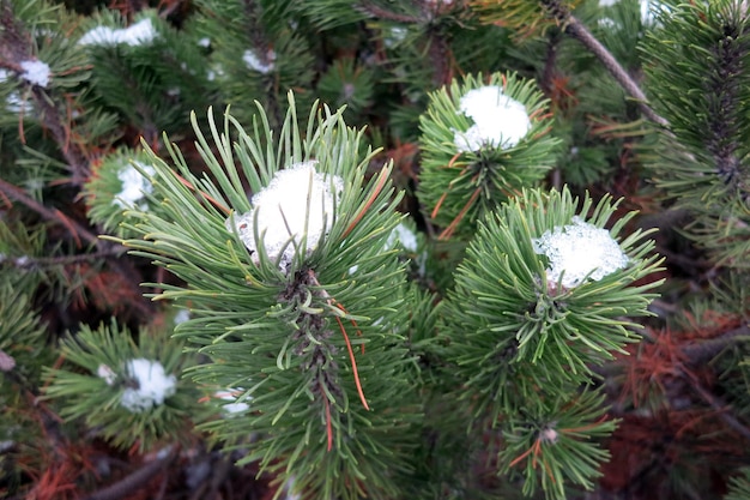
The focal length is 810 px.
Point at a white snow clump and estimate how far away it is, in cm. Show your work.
Position in the image: (289, 212)
Opposite edges: (249, 250), (337, 175)
Size in the image = √((337 - 249)² + (250 - 175)²) = 116 px
Physical size ≈ 3.7 cm
Depth = focal length × physical size / size in the image = 810 × 3.7 / 116 = 25.8 cm
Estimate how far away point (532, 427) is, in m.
0.33
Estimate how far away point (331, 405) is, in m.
0.31
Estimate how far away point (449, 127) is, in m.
0.35
